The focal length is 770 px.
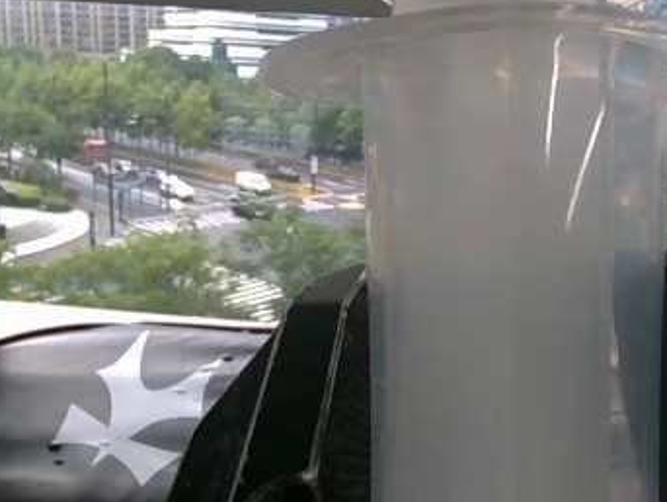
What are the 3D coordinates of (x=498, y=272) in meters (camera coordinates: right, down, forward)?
(0.018, 0.002, 0.083)

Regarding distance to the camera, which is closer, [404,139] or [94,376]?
[404,139]

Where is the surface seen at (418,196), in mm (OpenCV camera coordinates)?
(10, -6, 86)

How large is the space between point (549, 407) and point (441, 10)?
0.044m

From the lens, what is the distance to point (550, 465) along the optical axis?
84mm

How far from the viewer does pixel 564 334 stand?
0.082m

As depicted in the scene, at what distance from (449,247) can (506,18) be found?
2.5 cm

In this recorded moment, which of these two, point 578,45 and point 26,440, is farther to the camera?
point 26,440

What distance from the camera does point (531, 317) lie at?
0.083 metres

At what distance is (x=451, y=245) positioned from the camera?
0.085m

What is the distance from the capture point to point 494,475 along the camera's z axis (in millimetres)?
85

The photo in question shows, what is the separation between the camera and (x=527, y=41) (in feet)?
0.254

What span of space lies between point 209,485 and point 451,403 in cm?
3.2

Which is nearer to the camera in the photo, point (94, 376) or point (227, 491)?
point (227, 491)

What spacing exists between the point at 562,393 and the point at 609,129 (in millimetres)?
29

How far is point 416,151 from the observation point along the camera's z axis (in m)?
0.085

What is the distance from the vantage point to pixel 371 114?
0.090m
